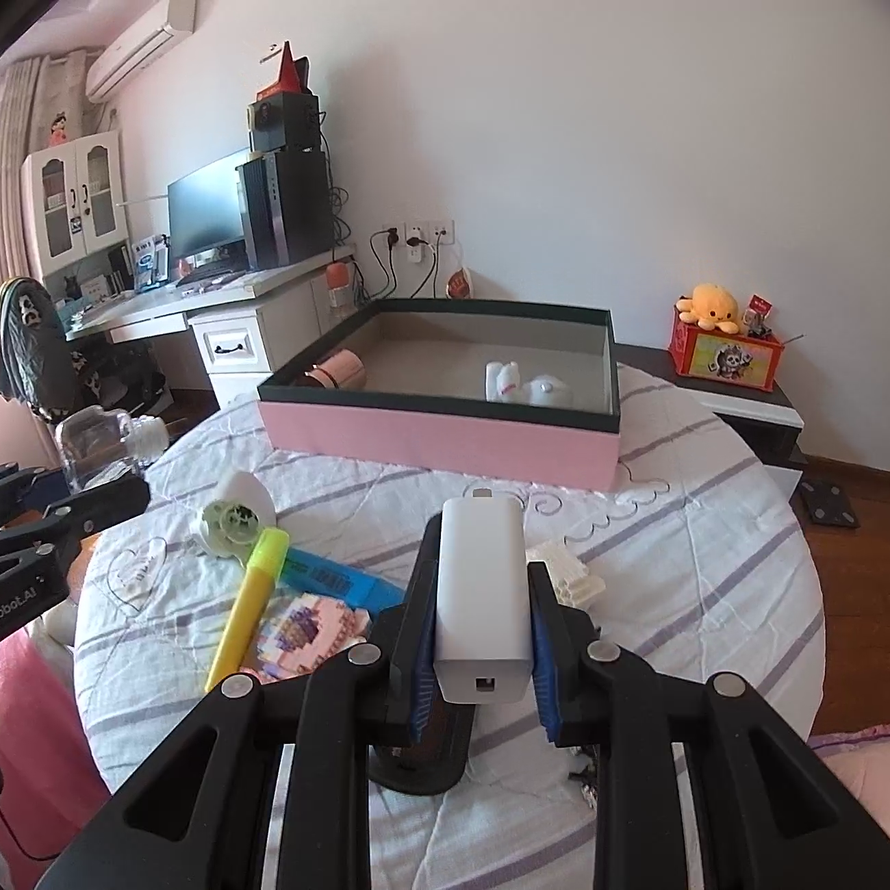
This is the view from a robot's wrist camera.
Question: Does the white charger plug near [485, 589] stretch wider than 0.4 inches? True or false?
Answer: true

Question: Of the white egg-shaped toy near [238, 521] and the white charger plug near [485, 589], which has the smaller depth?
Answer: I'd say the white charger plug.

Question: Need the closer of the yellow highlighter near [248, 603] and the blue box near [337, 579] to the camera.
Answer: Looks like the yellow highlighter.

